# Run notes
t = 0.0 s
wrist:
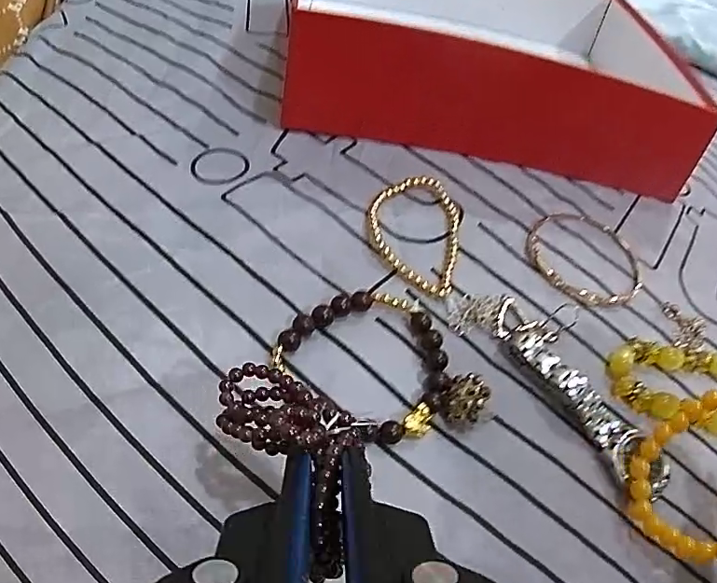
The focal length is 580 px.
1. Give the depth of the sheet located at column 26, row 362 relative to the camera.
From the viewpoint of this photo, the sheet located at column 26, row 362 is 0.172m away.
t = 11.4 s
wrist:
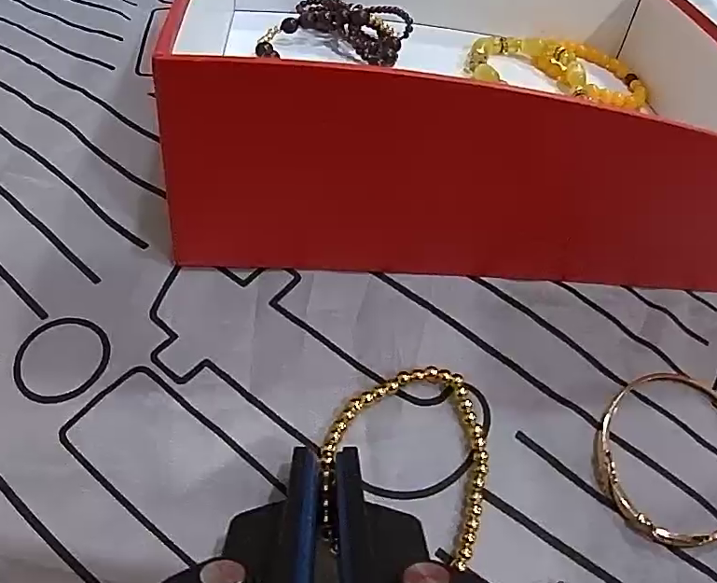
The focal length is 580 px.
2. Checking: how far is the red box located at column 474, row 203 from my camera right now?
The z-distance from the camera to the red box located at column 474, row 203 is 0.146m.
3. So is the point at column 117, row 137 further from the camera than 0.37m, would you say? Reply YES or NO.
NO.
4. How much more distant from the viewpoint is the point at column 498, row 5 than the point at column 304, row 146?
Depth-wise, the point at column 498, row 5 exceeds the point at column 304, row 146 by 0.146m.
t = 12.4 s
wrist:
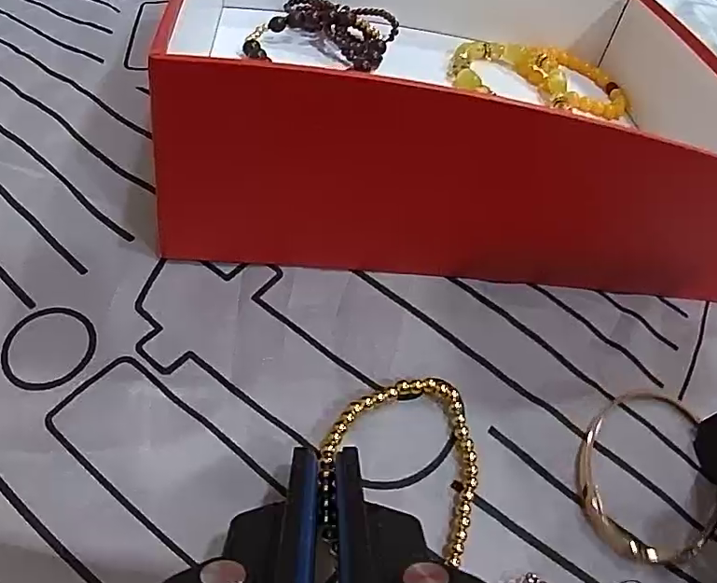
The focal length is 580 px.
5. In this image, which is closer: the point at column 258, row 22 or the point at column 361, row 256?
Between the point at column 258, row 22 and the point at column 361, row 256, the one closer to the camera is the point at column 361, row 256.
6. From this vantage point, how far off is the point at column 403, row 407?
The image puts the point at column 403, row 407 at a depth of 0.147m.
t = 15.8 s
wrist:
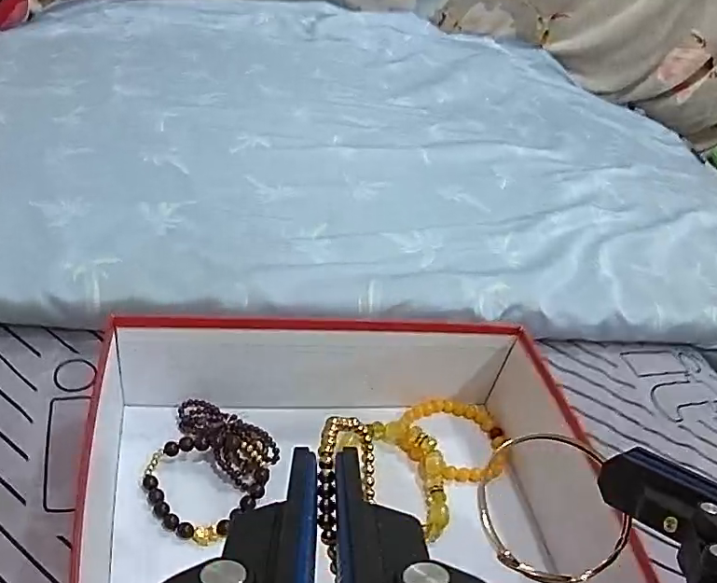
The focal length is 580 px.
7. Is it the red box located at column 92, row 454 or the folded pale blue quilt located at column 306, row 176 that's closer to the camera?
Of the red box located at column 92, row 454 and the folded pale blue quilt located at column 306, row 176, the shallower in depth is the red box.
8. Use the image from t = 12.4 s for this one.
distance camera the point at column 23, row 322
The distance between the camera and the point at column 23, row 322 comes out to 0.136m.
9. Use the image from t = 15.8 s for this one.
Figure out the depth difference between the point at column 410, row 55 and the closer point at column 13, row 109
With the point at column 13, row 109 set to zero depth, the point at column 410, row 55 sits at 0.419m.
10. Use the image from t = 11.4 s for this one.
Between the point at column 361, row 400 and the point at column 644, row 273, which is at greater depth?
Of the point at column 361, row 400 and the point at column 644, row 273, the one sitting further away is the point at column 644, row 273.
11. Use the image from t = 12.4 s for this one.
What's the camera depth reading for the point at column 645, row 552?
The scene depth at the point at column 645, row 552 is 0.134m.
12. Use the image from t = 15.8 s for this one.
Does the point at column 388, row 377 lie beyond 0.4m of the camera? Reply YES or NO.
NO.
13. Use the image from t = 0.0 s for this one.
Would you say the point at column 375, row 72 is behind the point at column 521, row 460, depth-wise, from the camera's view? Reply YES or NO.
YES.
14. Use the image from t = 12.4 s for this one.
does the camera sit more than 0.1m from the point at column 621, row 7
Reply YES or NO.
YES.
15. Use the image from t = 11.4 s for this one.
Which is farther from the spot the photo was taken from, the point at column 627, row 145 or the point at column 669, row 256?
Checking the point at column 627, row 145 against the point at column 669, row 256, the farther from the camera turns out to be the point at column 669, row 256.
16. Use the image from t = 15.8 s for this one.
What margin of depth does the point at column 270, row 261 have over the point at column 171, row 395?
The depth of the point at column 270, row 261 exceeds that of the point at column 171, row 395 by 0.075m.
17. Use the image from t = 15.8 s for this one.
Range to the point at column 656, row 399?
Relative to the camera, the point at column 656, row 399 sits at a depth of 0.395m.
